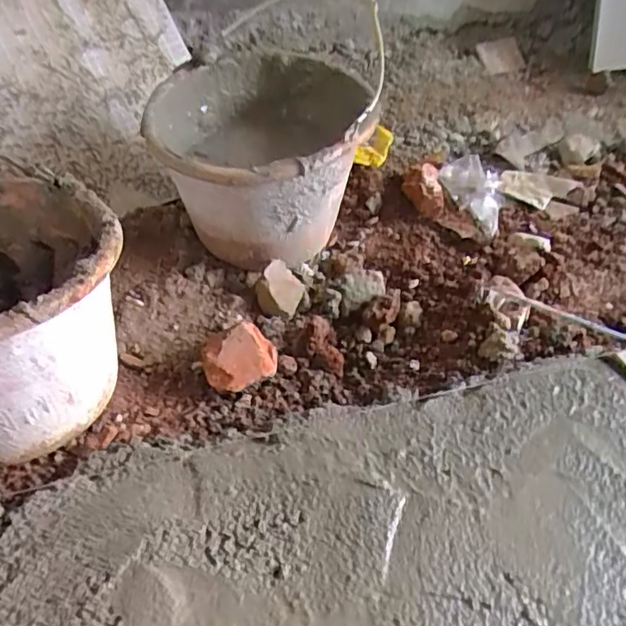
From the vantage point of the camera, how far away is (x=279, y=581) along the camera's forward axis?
0.447m

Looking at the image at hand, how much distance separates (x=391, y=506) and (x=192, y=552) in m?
0.166

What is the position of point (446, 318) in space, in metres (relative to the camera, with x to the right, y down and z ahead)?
(0.162, 0.007, 0.703)

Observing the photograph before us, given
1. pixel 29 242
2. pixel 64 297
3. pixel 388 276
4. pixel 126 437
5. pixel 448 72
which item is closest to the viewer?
pixel 64 297

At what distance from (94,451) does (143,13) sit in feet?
2.317

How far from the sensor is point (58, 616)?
0.424m

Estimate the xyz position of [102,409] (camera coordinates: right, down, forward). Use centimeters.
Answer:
(-21.4, 9.8, 59.2)

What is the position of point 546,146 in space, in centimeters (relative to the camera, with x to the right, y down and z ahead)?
(40.7, -29.0, 101.4)

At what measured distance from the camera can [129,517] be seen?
483mm

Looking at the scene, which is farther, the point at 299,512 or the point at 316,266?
the point at 316,266

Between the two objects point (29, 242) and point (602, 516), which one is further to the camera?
point (29, 242)

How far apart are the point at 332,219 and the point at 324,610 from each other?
48.8 centimetres

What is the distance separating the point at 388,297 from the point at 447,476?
254 mm

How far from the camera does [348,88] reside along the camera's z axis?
0.734 metres

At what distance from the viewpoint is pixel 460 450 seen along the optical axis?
0.532 meters

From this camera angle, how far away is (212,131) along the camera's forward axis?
0.804 meters

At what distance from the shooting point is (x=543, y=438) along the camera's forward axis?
1.768ft

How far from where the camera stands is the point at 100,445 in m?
0.548

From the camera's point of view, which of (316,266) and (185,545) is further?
(316,266)

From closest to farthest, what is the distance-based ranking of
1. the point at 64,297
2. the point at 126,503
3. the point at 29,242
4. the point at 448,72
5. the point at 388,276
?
the point at 64,297 → the point at 126,503 → the point at 29,242 → the point at 388,276 → the point at 448,72

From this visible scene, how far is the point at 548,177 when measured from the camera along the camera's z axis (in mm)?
922

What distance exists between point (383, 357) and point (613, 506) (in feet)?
0.936

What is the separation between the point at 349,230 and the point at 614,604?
57.7cm
